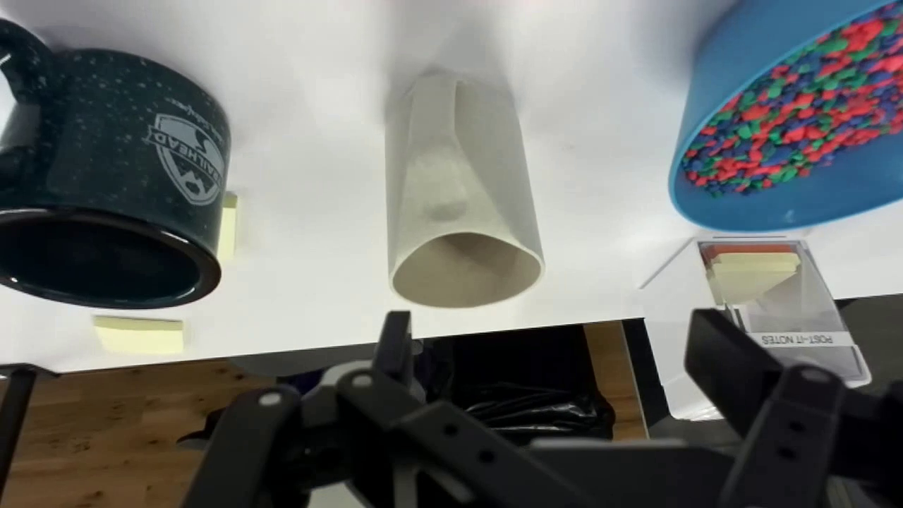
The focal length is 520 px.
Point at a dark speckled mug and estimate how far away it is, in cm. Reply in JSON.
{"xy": [114, 142], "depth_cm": 22.1}
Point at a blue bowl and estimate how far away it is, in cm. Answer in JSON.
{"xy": [770, 27], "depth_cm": 20.5}
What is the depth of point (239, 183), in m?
0.341
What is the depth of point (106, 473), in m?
2.063
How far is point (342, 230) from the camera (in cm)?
40.3
